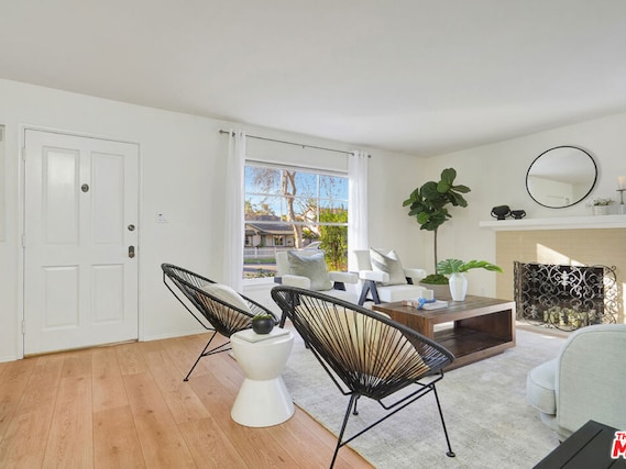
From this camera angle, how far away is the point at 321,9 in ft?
6.86

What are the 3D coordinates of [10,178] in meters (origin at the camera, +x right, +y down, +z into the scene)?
(-2.56, -0.48, 3.00)

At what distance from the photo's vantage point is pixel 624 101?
344 cm

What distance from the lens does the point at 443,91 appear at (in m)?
3.25

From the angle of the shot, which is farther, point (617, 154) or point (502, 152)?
point (502, 152)

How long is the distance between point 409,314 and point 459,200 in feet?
9.48

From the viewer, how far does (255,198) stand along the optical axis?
4366 millimetres

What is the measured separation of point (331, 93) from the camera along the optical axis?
3.30 meters

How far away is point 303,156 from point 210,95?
1566 millimetres

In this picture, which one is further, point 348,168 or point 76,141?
point 348,168

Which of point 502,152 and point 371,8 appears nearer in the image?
point 371,8

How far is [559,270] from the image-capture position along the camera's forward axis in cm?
424

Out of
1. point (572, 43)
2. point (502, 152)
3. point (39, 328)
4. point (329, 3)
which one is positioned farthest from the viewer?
point (502, 152)

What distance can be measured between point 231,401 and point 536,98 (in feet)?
12.1

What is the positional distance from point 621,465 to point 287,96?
3.27 meters

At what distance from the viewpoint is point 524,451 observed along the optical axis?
1.64m

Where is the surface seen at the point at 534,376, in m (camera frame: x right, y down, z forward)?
(1.03, 0.66, 1.65)

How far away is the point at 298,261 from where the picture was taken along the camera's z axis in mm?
3722

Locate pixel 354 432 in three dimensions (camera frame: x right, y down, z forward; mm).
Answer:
(215, 1017, 1821)

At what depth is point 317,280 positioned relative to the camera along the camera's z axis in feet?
12.2

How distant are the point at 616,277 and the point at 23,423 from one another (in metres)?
5.12

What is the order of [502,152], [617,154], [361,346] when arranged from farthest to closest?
[502,152], [617,154], [361,346]

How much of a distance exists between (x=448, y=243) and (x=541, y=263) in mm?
1434
